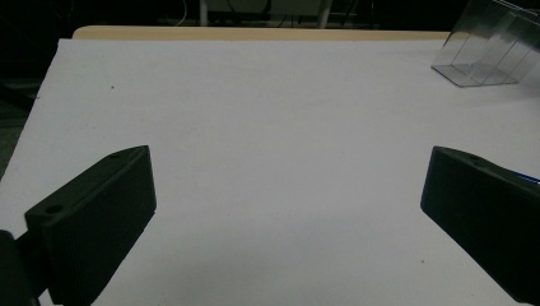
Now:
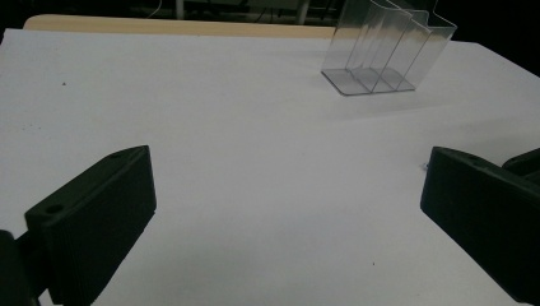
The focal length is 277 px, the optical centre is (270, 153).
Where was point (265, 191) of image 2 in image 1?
[306, 188]
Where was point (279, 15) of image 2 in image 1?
[299, 22]
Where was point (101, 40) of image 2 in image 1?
[142, 46]
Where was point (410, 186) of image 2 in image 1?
hidden
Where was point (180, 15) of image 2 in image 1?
[204, 25]
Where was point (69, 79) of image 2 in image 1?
[116, 83]
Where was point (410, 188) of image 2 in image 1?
hidden
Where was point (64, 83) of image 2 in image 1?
[112, 86]
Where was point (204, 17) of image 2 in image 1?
[226, 25]
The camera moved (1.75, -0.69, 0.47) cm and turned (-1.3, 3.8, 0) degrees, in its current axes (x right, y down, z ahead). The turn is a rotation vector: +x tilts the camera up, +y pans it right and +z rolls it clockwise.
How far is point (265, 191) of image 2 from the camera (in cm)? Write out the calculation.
Match in image 1: (306, 188)
Lens distortion: small
Without the rotation = (306, 188) rotated by (1.3, -3.8, 0) degrees = (287, 181)
Parallax in x = 287 − 265 = 22 px
Pixels from centre = 287 − 270 = 17 px
Depth = (focal length × move right − pixels from centre × move ahead) / parallax = (277 × 1.75 − 17 × 0.47) / 22 = (484.75 − 7.99) / 22 = 476.76 / 22 = 21.7 cm
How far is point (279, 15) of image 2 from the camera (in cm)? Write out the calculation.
Match in image 1: (299, 22)
Lens distortion: small
Without the rotation = (299, 22) rotated by (1.3, -3.8, 0) degrees = (281, 15)
Parallax in x = 281 − 279 = 2 px, too small to triangulate
Estimated depth ≈ 200.8 cm
